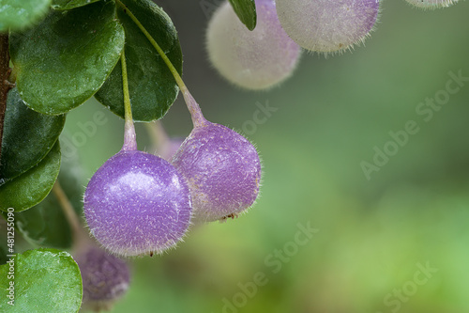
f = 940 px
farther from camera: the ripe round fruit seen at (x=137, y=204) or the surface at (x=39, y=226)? The surface at (x=39, y=226).
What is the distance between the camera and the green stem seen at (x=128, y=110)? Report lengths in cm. 9.4 centimetres.
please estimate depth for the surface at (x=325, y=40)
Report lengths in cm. 9.5 centimetres.
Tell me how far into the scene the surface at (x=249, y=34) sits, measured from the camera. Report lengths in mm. 110 millimetres.
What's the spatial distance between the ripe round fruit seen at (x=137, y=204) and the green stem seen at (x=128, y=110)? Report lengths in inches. 0.5 inches.
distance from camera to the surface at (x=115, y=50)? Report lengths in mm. 88 millimetres.
